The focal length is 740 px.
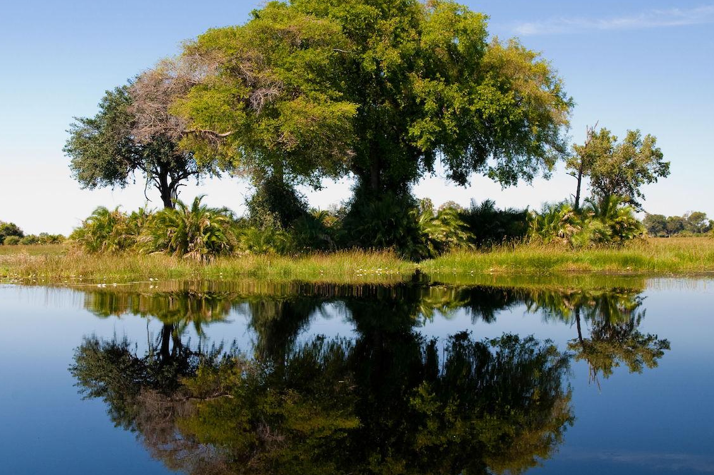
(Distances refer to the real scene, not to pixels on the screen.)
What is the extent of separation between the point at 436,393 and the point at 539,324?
237 inches

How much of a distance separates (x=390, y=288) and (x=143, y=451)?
15172 mm

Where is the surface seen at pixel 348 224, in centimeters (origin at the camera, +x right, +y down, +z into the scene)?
(-37, -55, 3195)

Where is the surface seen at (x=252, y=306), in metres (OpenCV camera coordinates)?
(-2.36, 1.55, 16.77)

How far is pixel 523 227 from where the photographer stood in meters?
34.2

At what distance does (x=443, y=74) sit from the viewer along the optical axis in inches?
1300

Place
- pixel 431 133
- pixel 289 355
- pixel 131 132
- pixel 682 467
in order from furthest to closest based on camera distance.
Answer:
pixel 131 132, pixel 431 133, pixel 289 355, pixel 682 467

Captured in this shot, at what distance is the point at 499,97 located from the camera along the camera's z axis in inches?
1255

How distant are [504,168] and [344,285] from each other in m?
15.7

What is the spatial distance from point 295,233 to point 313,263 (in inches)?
172

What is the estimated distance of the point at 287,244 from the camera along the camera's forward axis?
3028 centimetres

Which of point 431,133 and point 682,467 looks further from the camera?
point 431,133

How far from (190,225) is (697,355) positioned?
862 inches

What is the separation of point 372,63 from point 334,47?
183 cm

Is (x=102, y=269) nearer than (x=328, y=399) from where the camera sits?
No

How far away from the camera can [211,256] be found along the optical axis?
28707 millimetres

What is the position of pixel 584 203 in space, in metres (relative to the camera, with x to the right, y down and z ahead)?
(11.06, -1.67, 36.23)

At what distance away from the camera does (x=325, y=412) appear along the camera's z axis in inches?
289

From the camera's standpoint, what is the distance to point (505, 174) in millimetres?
35628

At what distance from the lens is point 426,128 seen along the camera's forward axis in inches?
1217

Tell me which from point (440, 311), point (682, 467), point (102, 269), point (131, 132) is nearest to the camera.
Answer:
point (682, 467)

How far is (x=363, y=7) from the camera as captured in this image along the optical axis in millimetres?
31143

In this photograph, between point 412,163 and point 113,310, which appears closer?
point 113,310
